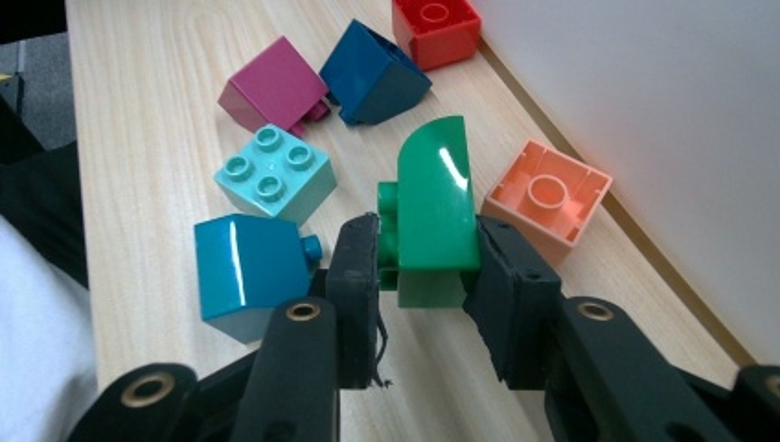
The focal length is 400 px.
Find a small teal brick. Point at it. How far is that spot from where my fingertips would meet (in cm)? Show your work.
Where the fingertips would meet: pixel (420, 244), depth ≈ 11.2 cm
Small teal brick: pixel (275, 179), depth ≈ 14.1 cm
Ahead = object depth − fingertip depth = 14.1 − 11.2 = 2.9 cm
Right of the fingertips ≈ -4.9 cm
Down from the fingertips ≈ -2.1 cm
Straight-line distance = √(ahead² + right² + down²) = √(2.9² + (-4.9)² + (-2.1)²) = 6.1 cm
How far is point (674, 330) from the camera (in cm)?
13.0
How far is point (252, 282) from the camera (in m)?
0.115
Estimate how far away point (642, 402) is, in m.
0.049
